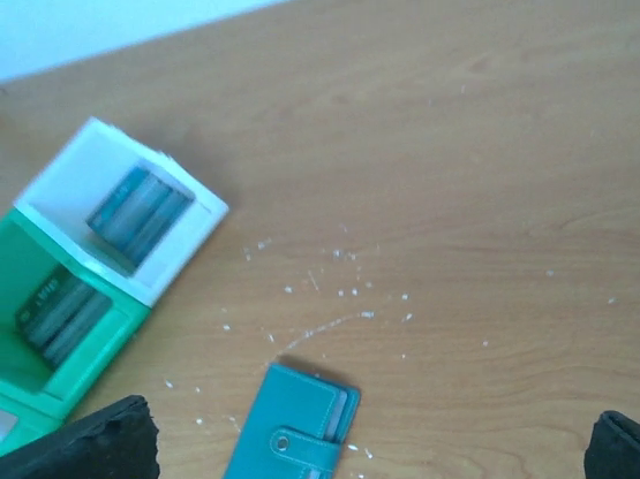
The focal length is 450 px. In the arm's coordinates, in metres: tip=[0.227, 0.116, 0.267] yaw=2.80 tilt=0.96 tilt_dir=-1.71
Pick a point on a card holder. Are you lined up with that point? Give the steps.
Card holder: pixel (288, 445)
Spot straight below the gripper: (478, 465)
Error right in the image: about -0.136 m
Error up in the image: about 0.015 m
Image right, in the arm's axes = (cos(yaw), sin(yaw)) = (cos(2.80), sin(2.80)) = (-0.942, 0.335)
Image up, in the arm's axes = (-sin(yaw), cos(yaw)) = (-0.335, -0.942)
Move = error right * image right + error up * image up = -0.136 * (-0.942, 0.335) + 0.015 * (-0.335, -0.942) = (0.123, -0.060) m
Target = tip + move = (0.227, 0.116) + (0.123, -0.060) = (0.350, 0.056) m
Length of the move = sqrt(0.123^2 + (-0.060)^2) = 0.137 m
Lined up (within 0.02 m)? 0.137 >= 0.02, so no
